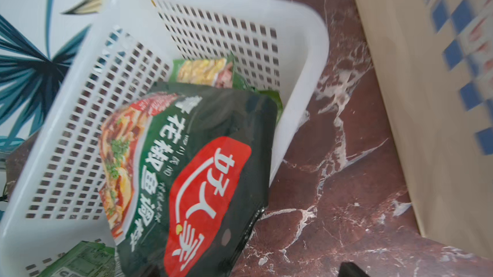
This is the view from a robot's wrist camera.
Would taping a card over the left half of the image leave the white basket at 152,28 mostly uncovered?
no
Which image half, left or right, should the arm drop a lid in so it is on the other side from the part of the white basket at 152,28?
right
